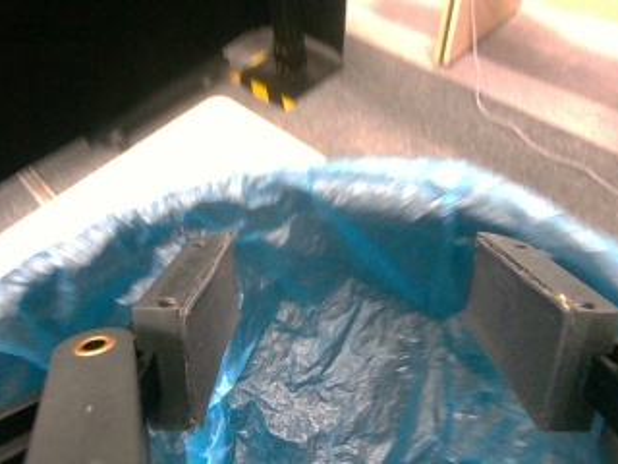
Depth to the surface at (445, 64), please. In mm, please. 1615 mm, roughly.
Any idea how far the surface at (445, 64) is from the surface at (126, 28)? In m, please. Around 1.131 m.
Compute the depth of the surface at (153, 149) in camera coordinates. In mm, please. Approximately 621 mm.
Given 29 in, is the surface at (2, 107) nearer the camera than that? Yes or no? No
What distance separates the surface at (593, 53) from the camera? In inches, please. Around 63.3 in.
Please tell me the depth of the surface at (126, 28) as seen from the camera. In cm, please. About 122.4 cm from the camera.
